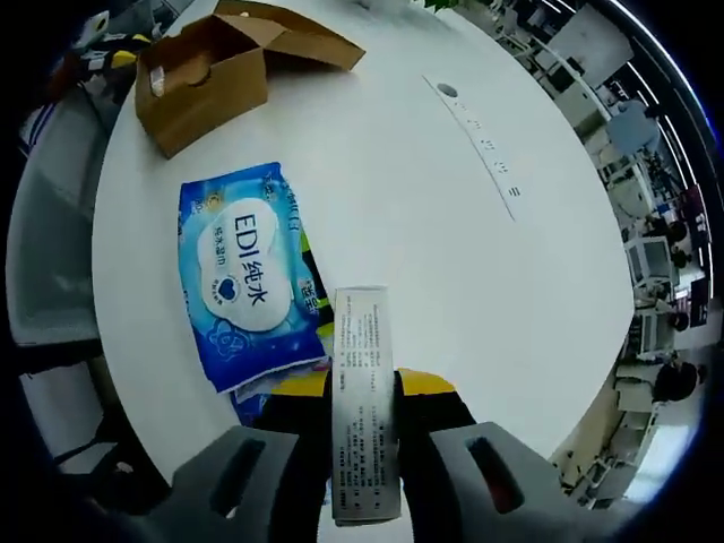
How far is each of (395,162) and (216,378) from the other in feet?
0.919

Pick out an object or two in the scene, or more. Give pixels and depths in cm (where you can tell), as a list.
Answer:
- wipes pack (247,283): 16.8 cm
- shoe box (204,68)
- small white printed carton (364,339): 9.1 cm
- cable slot strip (481,147)

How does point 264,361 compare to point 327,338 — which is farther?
point 327,338

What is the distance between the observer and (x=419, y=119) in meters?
0.281

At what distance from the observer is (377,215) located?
0.785 ft

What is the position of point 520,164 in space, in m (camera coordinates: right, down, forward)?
(0.267, -0.174, 0.312)

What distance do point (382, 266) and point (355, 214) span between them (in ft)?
0.192

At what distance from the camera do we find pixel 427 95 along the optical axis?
0.981 ft

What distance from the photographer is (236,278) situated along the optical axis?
0.546 ft

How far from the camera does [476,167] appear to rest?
28.4cm

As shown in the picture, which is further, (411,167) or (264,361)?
(411,167)

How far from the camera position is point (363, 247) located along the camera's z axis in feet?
0.754

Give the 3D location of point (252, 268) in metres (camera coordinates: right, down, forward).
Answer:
(-0.085, 0.001, 0.171)

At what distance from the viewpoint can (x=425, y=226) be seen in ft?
0.813

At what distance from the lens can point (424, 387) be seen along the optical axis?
0.281 ft

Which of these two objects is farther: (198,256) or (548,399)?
(548,399)

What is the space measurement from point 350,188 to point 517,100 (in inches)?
20.49

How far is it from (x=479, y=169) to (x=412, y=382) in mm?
303
